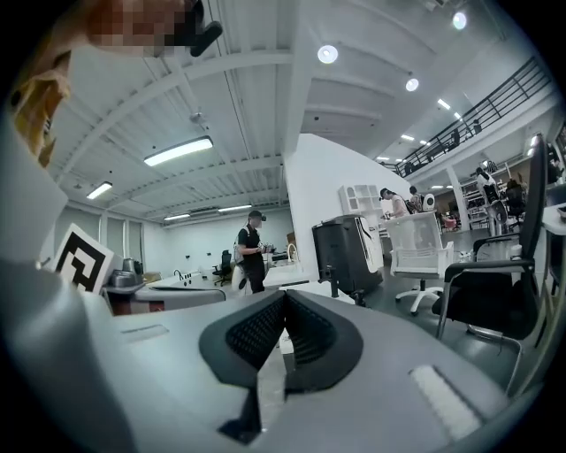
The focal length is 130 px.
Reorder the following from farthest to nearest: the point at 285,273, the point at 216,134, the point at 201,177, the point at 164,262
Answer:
the point at 164,262
the point at 201,177
the point at 216,134
the point at 285,273

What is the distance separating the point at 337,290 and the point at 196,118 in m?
1.995

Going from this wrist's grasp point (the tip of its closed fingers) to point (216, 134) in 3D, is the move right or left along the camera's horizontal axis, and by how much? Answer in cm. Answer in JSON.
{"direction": "left", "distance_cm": 103.2}

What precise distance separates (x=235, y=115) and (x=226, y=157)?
0.907 metres

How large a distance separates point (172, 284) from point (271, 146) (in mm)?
3482

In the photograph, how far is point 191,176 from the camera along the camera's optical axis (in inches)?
98.41

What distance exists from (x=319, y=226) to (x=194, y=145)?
2.037 meters

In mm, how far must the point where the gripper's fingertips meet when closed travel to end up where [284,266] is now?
1891

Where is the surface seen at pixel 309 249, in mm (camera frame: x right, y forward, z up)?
(375, 1925, -380)

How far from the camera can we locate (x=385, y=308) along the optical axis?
0.998m

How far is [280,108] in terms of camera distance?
4.581ft

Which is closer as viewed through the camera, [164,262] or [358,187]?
[358,187]

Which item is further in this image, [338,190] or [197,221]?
[197,221]

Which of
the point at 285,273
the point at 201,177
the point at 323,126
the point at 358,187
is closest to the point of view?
the point at 285,273

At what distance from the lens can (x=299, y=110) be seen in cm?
130.1

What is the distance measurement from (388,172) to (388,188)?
56.3cm

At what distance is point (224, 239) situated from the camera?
4907mm

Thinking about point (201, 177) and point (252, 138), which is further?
point (201, 177)

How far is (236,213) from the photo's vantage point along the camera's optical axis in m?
5.150

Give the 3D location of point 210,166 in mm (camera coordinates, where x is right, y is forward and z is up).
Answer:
(-1579, 2526, 1233)

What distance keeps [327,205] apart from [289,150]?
1.398 m

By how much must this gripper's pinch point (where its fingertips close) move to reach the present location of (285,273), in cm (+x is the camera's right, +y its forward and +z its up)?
(1.5, 139.1, -52.5)

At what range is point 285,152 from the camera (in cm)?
216.3

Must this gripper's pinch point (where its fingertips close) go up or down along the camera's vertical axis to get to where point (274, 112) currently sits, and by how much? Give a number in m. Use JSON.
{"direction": "up", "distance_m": 1.613}

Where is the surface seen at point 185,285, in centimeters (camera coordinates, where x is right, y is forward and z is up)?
(-236.7, 259.0, -146.1)

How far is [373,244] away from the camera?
1.582m

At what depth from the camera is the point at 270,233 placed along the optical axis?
4.947m
